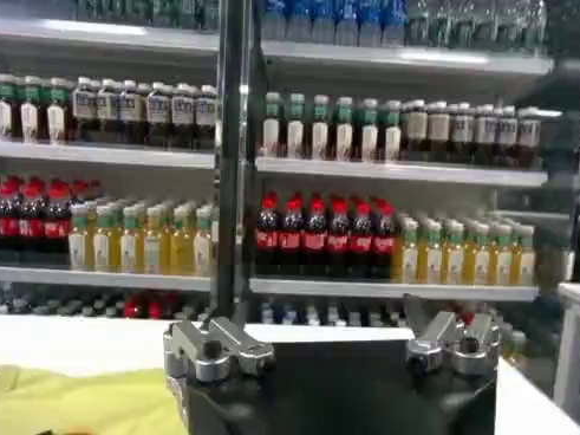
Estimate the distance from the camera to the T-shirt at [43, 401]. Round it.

That's 37 cm.

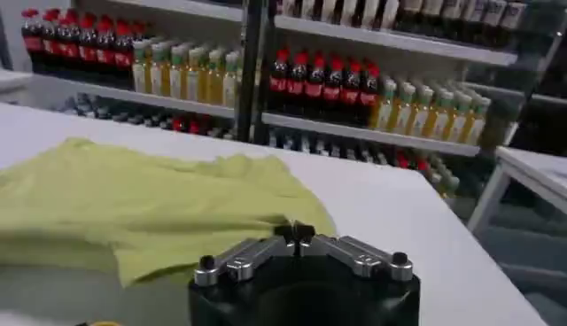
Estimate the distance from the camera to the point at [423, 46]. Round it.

That's 105 cm.

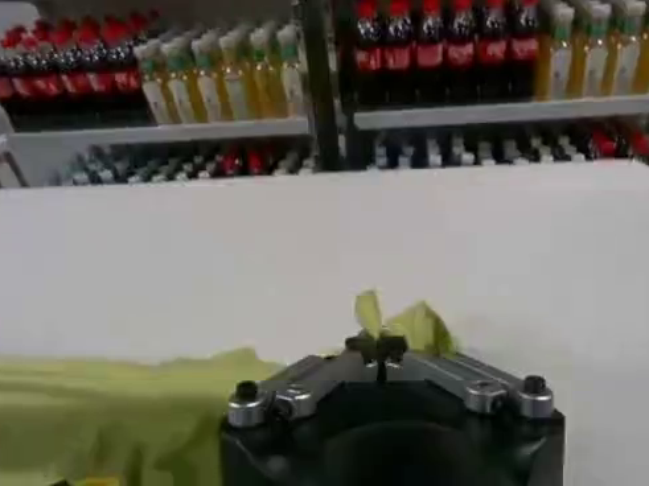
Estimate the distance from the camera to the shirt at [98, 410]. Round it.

That's 30 cm.

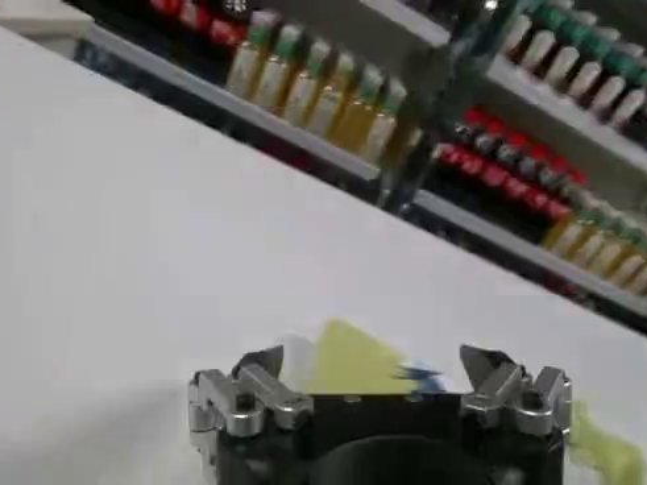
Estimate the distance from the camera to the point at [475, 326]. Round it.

That's 45 cm.

